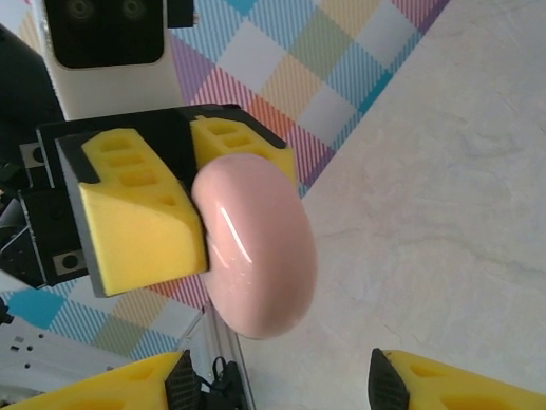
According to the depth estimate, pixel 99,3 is 5.7 inches from the camera.
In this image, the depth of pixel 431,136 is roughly 21.9 inches.
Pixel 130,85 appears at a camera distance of 6.8 inches.
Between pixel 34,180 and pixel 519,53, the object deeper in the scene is pixel 519,53.
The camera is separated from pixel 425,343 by 16.1 inches.
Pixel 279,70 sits 28.5 inches from the camera.
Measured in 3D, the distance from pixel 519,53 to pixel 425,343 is 14.4 inches.
